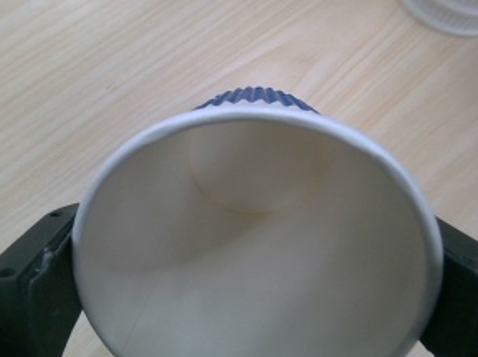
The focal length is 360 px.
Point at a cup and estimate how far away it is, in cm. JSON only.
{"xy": [258, 245], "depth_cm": 12.1}
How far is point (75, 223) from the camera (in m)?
0.076
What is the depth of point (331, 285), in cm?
9.3
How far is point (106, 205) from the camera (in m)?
0.082
